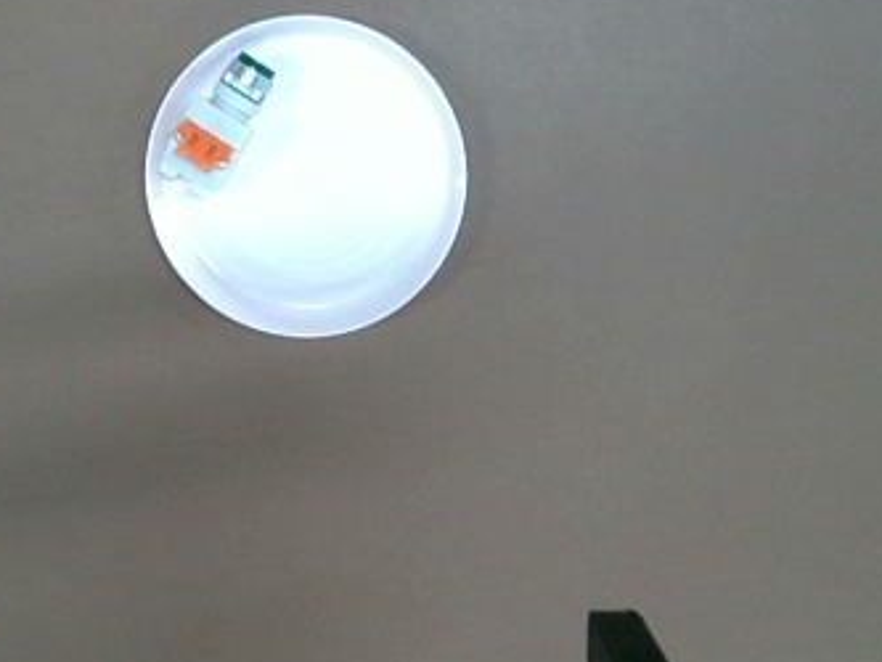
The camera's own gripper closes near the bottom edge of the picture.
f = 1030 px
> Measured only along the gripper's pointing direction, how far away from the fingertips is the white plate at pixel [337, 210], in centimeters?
44.4 cm
